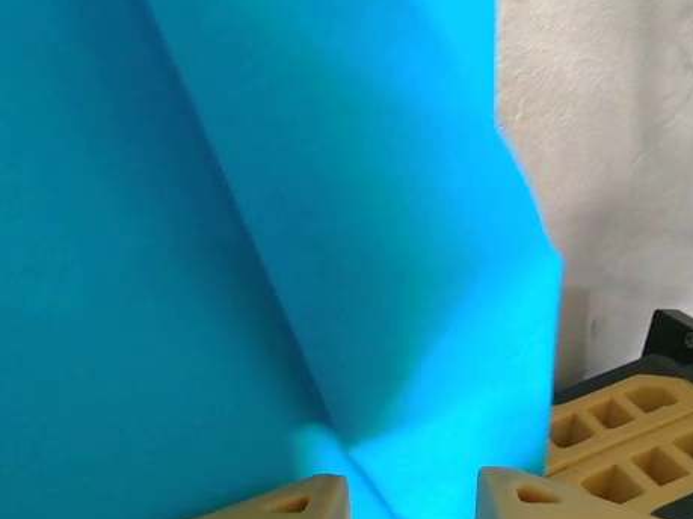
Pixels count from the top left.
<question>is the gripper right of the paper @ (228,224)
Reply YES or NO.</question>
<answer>YES</answer>
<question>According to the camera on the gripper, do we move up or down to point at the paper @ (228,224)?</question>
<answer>up</answer>
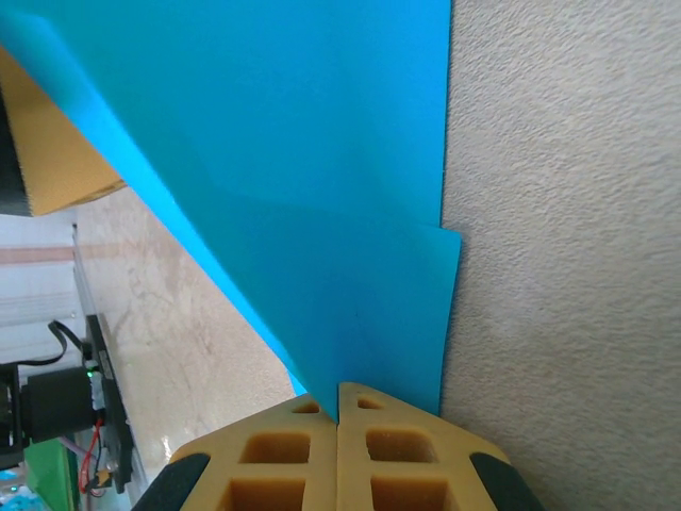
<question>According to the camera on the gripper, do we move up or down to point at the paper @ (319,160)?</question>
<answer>up</answer>
